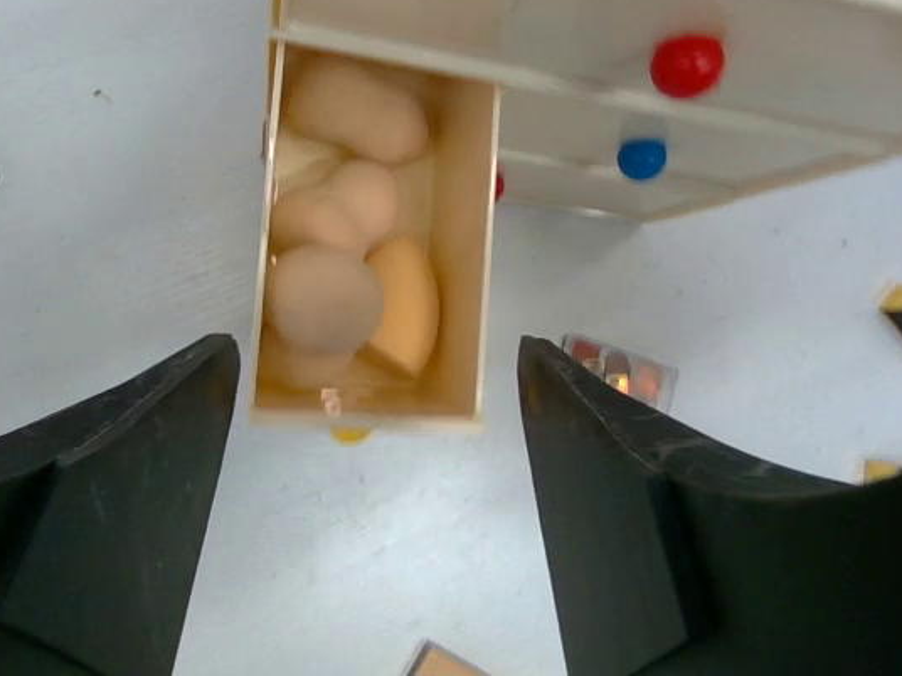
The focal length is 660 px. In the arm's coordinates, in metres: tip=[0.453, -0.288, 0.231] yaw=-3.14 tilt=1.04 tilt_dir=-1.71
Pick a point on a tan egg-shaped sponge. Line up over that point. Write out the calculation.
Tan egg-shaped sponge: at (322, 296)
Spot straight below the gripper: (331, 358)
Gap right in the image ~ -0.005 m
Gap up in the image ~ 0.019 m
Image right, in the arm's axes = (cos(yaw), sin(yaw)) = (cos(-3.14), sin(-3.14)) = (-1.000, -0.002)
Image up, in the arm's axes = (-sin(yaw), cos(yaw)) = (0.002, -1.000)
Move = gap right * image right + gap up * image up = -0.005 * (-1.000, -0.002) + 0.019 * (0.002, -1.000) = (0.005, -0.019) m
Target = tip + move = (0.453, -0.288) + (0.005, -0.019) = (0.458, -0.307) m
Length of the move = sqrt(0.005**2 + (-0.019)**2) = 0.01965 m
Lined up before moving (within 0.02 m)? 0.01965 < 0.02, so yes
